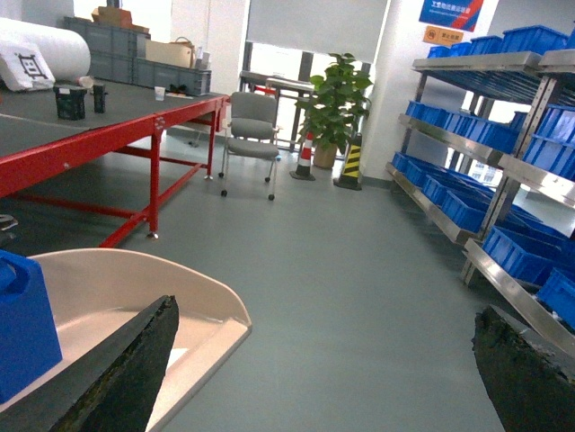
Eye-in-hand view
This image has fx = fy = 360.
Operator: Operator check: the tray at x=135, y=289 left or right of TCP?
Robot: left
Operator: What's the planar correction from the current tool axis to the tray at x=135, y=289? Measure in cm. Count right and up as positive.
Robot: [-15.8, -14.7]
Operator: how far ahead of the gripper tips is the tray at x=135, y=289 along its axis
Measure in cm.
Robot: 17.6
